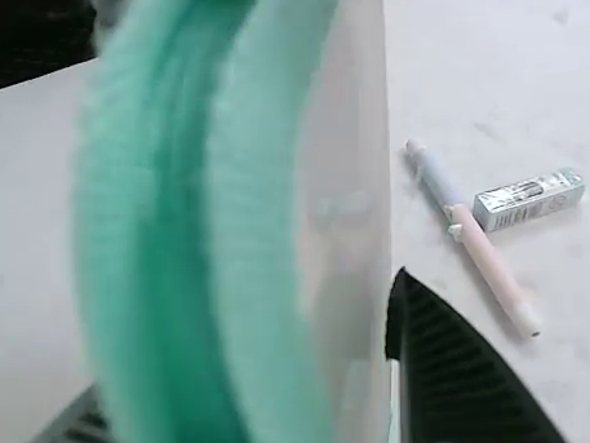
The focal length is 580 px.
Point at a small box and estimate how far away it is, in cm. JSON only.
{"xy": [508, 206], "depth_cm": 31.0}
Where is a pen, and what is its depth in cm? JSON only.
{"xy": [465, 229], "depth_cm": 30.8}
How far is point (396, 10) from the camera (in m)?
0.49
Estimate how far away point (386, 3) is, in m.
0.50
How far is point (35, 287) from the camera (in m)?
0.31
